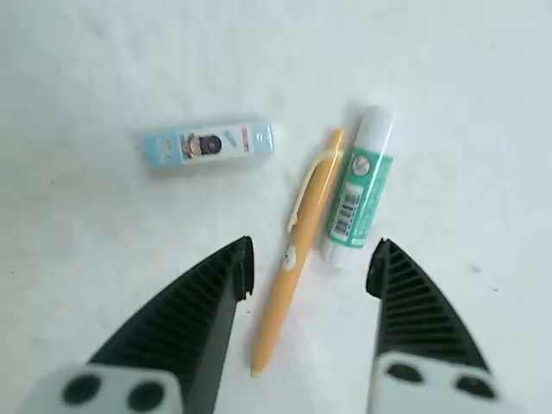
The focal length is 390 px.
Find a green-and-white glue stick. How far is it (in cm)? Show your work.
Location: (368, 166)
Endpoints: (335, 265), (387, 110)
Span in pixels = sqrt((387 - 335)^2 + (265 - 110)^2) = 163 px
Actual span ≈ 8.7 cm
Distance from the camera = focal length * actual span / span in pixels = 390 * 8.7 / 163 = 20.8 cm
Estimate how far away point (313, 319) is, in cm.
22.2
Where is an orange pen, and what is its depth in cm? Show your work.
Location: (315, 193)
Endpoints: (252, 367), (338, 129)
Span in pixels = sqrt((338 - 252)^2 + (367 - 129)^2) = 253 px
Actual span ≈ 14.5 cm
Distance from the camera = focal length * actual span / span in pixels = 390 * 14.5 / 253 = 22.4 cm
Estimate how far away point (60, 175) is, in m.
0.207
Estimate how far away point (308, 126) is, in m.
0.204
